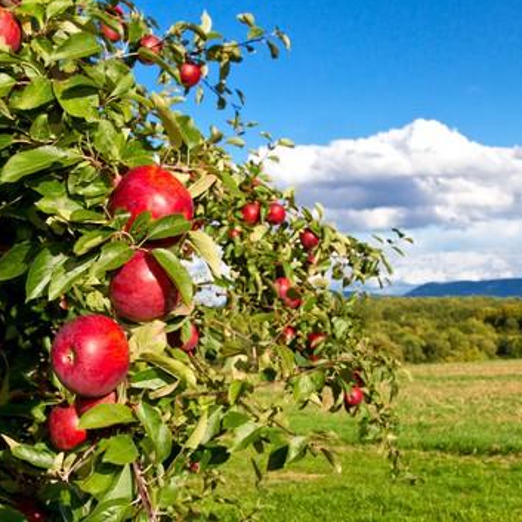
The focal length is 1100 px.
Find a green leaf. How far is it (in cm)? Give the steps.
Position in the image: (36, 161)
Edges: (2, 172), (74, 151)
Size in pixels = √((74 − 2)² + (172 − 151)²) = 75 px
Actual size ≈ 8.1 cm
Depth = focal length × actual size / size in pixels = 1100 × 8.1 / 75 = 118.8 cm
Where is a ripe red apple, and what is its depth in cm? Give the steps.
Position in the image: (151, 195)
Edges: (114, 190), (191, 201)
Size in pixels = √((191 − 114)² + (201 − 190)²) = 78 px
Actual size ≈ 8.6 cm
Depth = focal length × actual size / size in pixels = 1100 × 8.6 / 78 = 121.3 cm
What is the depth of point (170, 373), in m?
1.260
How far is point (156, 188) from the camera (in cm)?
121.8
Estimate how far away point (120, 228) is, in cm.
116.9
